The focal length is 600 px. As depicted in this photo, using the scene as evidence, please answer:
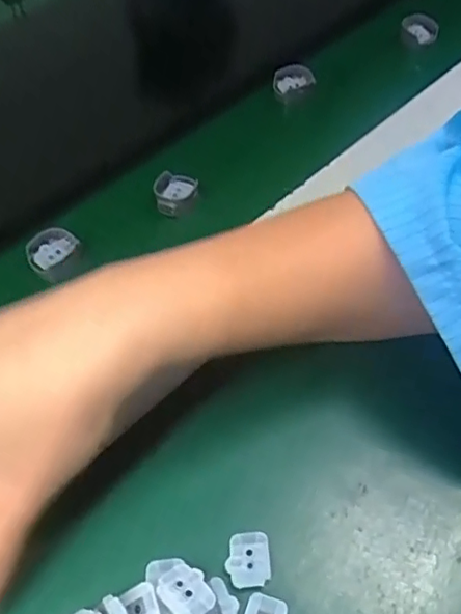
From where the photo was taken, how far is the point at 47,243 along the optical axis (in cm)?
35.7

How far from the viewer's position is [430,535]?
0.239 m

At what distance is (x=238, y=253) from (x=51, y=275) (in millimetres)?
159

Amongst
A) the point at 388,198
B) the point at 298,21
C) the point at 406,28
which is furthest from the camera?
the point at 298,21

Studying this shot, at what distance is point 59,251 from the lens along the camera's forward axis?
35.3cm

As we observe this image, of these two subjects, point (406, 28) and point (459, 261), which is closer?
point (459, 261)

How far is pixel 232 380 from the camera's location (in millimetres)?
275

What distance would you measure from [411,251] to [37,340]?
0.137 m

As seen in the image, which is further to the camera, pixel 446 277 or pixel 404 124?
pixel 404 124

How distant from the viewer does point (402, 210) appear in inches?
9.22

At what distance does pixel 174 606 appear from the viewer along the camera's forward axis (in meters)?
0.217

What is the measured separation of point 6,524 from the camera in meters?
0.201

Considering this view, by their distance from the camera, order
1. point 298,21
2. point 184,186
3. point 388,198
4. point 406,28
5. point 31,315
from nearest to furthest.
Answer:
point 31,315
point 388,198
point 184,186
point 406,28
point 298,21

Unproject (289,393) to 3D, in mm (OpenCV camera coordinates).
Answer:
(27, 40, 275)

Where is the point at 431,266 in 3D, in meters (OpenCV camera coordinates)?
(0.076, -0.015, 0.226)

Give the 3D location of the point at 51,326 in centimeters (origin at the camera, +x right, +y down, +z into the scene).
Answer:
(-5.8, 0.7, 20.1)

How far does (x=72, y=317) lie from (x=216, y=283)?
51 millimetres

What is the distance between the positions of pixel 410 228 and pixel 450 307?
3.3 centimetres

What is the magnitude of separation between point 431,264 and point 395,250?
0.58 inches

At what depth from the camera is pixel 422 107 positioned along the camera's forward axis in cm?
40.7

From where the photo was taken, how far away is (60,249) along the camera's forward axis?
1.157 feet

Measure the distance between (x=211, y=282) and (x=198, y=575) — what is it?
0.366 feet
